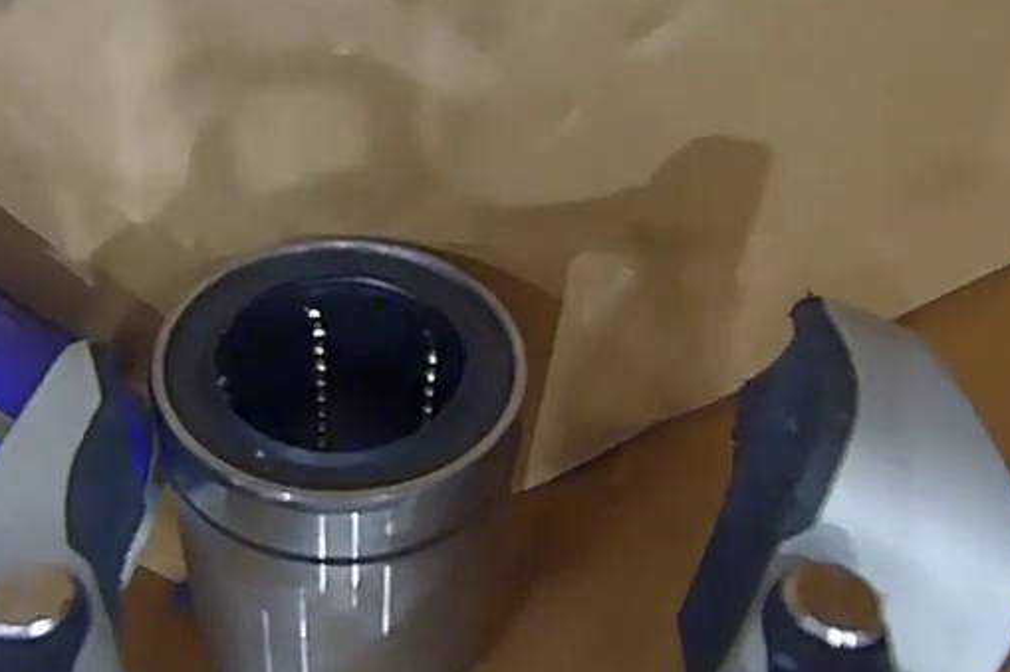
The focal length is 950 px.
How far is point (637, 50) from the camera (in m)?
0.122
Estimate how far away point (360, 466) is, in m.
0.113
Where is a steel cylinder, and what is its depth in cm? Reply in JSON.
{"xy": [340, 393], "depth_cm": 13.7}
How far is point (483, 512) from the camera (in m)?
0.124
